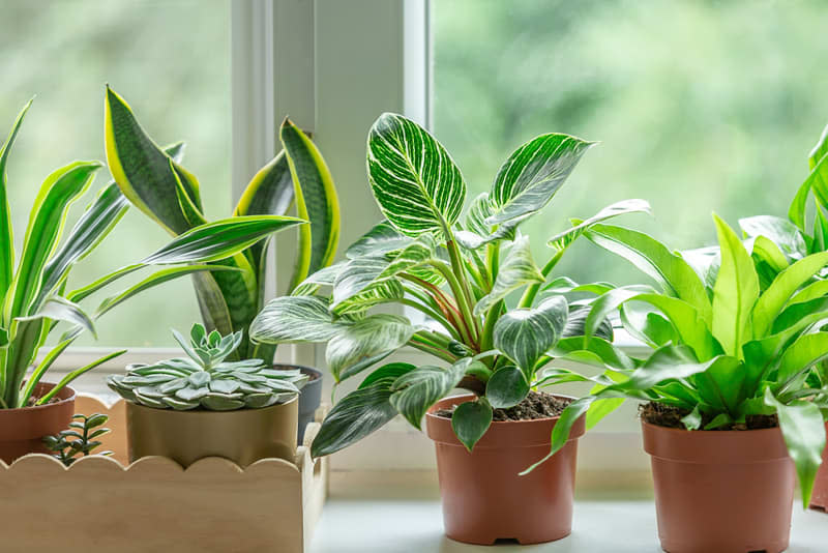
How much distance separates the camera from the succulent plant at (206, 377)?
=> 34.2 inches
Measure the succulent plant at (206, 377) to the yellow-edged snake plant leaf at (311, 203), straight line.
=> 8.2 inches
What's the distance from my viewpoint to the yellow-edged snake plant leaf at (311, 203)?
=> 39.8 inches
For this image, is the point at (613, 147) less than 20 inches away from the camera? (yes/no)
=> no
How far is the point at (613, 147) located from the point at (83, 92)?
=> 21.7 inches
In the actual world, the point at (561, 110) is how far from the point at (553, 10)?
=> 4.0 inches
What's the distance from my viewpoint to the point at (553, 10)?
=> 46.2 inches
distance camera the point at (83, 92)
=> 47.5 inches
